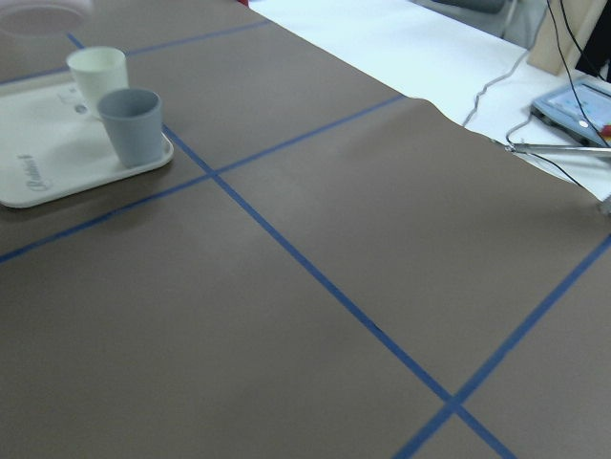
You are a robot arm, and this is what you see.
Report the depth value at point (584,216).
Answer:
Estimated at 0.583 m.
the depth at point (516,300)?
Answer:
It's 0.475 m away.
Need the camera-distance difference: point (286,46) minus point (118,346).
Answer:
0.501 m behind.
What's the spatial distance between point (584,216) and point (286,46)?
Answer:
0.633 m
What's the as-the-crow-flies distance from point (118,346) to point (418,391)?
Answer:
It comes to 0.276 m.
From this vantage point, how far off is point (13,342)?
Answer:
About 0.403 m from the camera.
